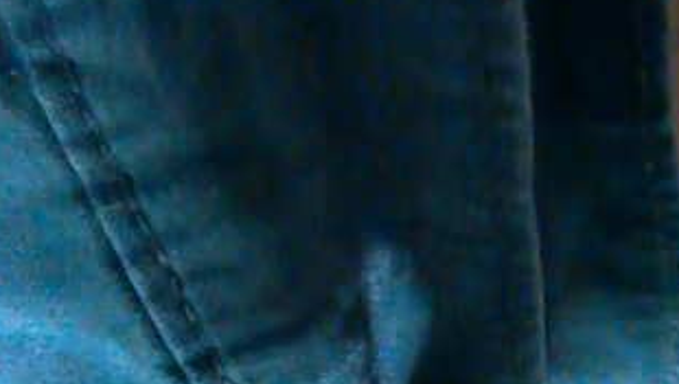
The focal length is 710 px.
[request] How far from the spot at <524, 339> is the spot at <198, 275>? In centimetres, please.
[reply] 4.3 cm
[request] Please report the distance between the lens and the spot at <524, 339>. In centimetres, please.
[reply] 8.6 cm or so.
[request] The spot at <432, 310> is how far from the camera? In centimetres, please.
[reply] Depth: 8.8 cm.
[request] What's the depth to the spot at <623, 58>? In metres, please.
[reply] The camera is 0.066 m from the spot at <623, 58>.
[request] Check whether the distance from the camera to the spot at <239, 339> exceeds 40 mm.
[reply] yes
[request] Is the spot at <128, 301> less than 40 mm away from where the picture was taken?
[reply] no
